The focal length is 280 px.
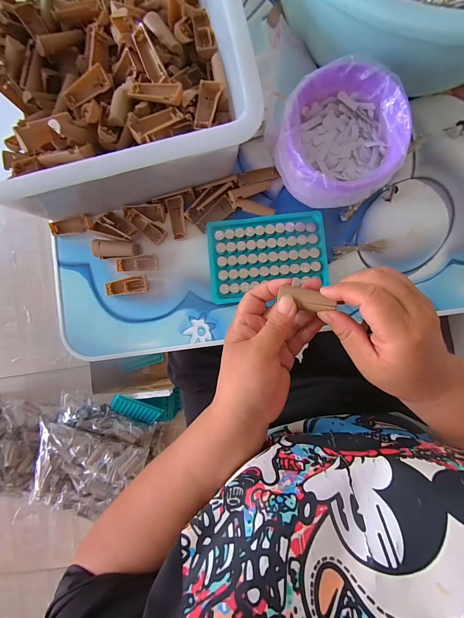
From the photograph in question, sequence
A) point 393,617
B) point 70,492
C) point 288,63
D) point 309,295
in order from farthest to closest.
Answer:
point 70,492 → point 288,63 → point 309,295 → point 393,617

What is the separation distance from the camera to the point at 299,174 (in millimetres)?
254

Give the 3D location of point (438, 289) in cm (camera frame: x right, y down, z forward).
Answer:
(23.6, -2.2, 31.8)

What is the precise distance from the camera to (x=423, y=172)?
0.328 meters

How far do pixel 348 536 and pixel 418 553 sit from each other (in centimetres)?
3.7

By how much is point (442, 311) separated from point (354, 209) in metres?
0.154

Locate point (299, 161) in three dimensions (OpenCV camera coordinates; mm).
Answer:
(60, -131, 247)

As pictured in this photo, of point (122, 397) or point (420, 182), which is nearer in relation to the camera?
point (420, 182)

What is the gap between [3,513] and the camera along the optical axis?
831 mm

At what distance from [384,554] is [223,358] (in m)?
0.163

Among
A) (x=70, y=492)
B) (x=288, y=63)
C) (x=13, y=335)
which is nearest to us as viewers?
(x=288, y=63)

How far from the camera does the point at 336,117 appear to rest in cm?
27.8

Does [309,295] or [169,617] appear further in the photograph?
[309,295]

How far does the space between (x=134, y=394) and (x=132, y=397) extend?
0.039 ft

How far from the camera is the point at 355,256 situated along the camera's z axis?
32.6 cm

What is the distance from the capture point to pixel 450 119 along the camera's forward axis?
1.078 ft

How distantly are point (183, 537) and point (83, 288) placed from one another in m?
0.281

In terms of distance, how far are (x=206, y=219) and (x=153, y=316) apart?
0.132m

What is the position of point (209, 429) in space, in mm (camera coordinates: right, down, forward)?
(-19, 101, 233)

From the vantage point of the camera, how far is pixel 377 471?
0.647 ft

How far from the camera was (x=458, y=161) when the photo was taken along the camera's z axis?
324 millimetres

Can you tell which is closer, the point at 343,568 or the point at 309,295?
the point at 343,568

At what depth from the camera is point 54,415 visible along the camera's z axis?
2.414 ft
